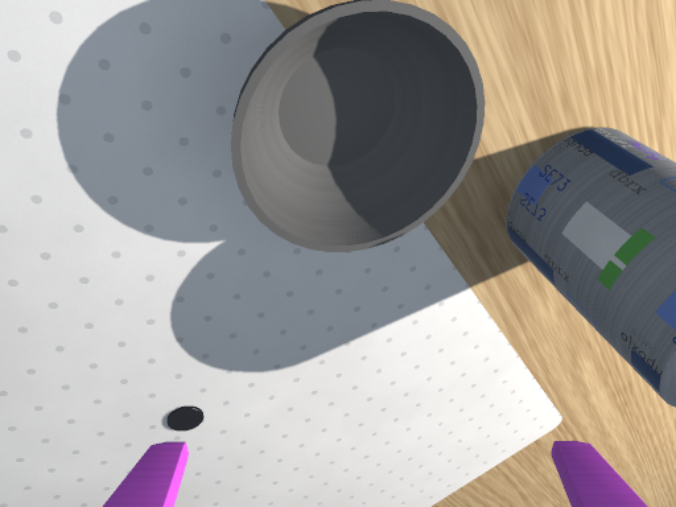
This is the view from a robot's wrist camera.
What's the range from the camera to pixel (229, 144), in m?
Somewhere near 0.196 m.
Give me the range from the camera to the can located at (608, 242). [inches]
Looks like 7.9 in.
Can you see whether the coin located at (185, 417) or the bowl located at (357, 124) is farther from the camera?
the coin
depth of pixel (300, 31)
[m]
It's about 0.146 m away.
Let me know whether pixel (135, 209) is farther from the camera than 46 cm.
No.
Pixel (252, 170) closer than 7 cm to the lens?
No.
